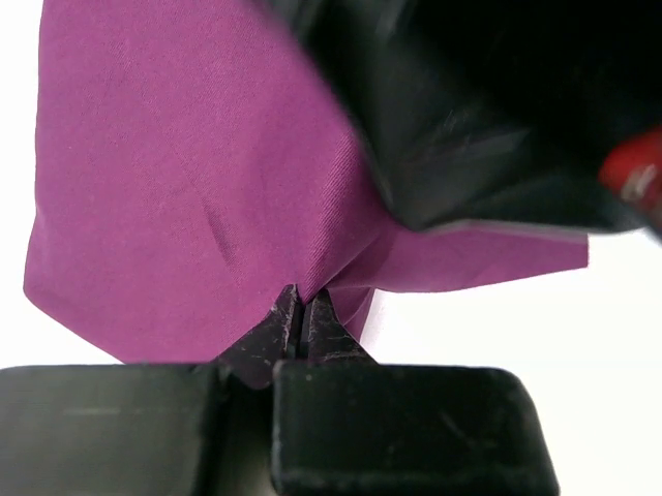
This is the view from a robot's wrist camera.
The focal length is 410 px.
Q: The purple cloth at (177,186) vs the point at (600,359), which is nearer the lens? Tell me briefly.
A: The purple cloth at (177,186), I think.
Q: The point at (630,380) vs the point at (72,29), which is nearer the lens? Tell me briefly.
A: The point at (72,29), I think.
Q: The point at (642,404) vs the point at (190,64), which is nearer the lens? Tell me briefly.
A: The point at (190,64), I think.
Q: The point at (349,239) vs the point at (139,234), which is nearer the lens? Tell me briefly.
A: The point at (349,239), I think.
Q: What's the length of the vector from the purple cloth at (177,186) to the point at (600,359)? Roughly is fine. Tell me briefly.
A: About 22 cm.
